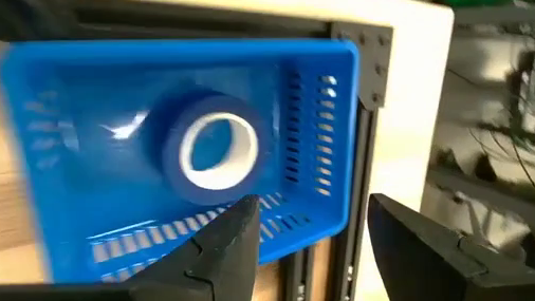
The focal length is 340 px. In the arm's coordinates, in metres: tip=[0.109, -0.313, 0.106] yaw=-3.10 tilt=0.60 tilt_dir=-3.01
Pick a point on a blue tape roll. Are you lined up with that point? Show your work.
Blue tape roll: at (210, 186)
Going straight down, the gripper lands at: (195, 131)
Offset right in the image: about 0.000 m
Offset up in the image: about -0.027 m
Image right, in the arm's axes = (cos(yaw), sin(yaw)) = (cos(-3.10), sin(-3.10)) = (-0.999, -0.042)
Image up, in the arm's axes = (-sin(yaw), cos(yaw)) = (0.042, -0.999)
Move = offset right * image right + offset up * image up = 0.000 * (-0.999, -0.042) + (-0.027) * (0.042, -0.999) = (-0.001, 0.027) m
Goal = tip + move = (0.109, -0.313) + (-0.001, 0.027) = (0.108, -0.286) m
Distance to move = sqrt((-0.001)^2 + 0.027^2) = 0.027 m
Lined up (within 0.02 m)? 0.027 >= 0.02, so no
